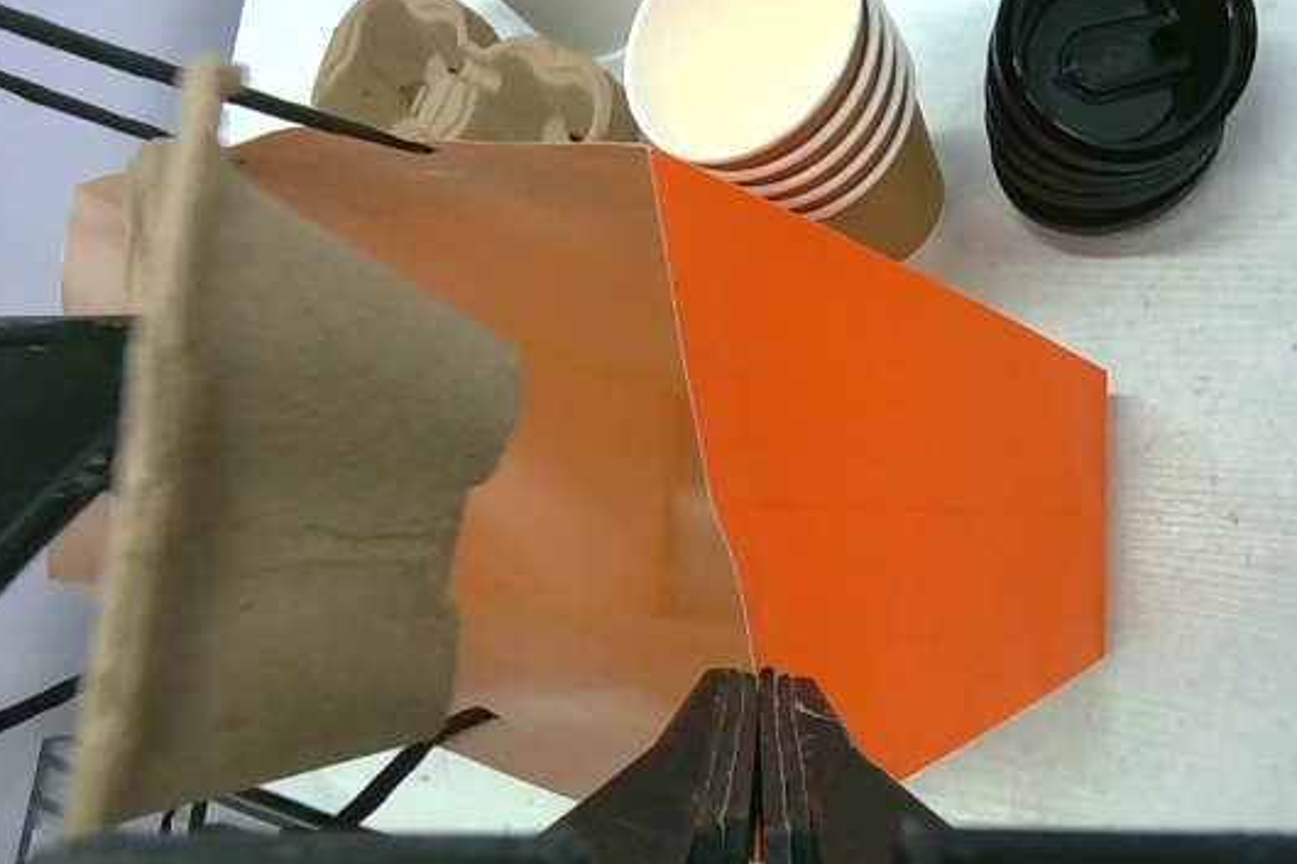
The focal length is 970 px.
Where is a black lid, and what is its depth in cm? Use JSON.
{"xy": [1124, 47], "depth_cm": 34.7}
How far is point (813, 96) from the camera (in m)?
0.30
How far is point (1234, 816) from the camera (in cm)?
34.6
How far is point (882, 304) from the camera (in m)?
0.21
